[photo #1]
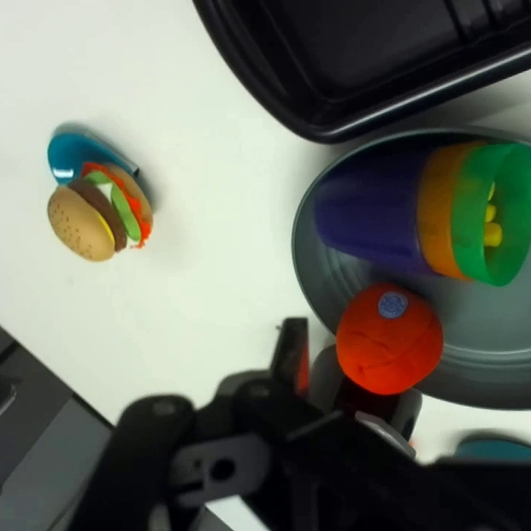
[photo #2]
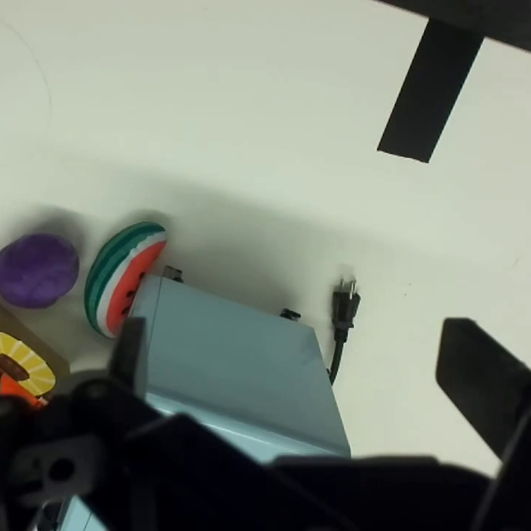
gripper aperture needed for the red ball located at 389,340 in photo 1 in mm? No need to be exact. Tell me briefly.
About 78mm, judging by the image.

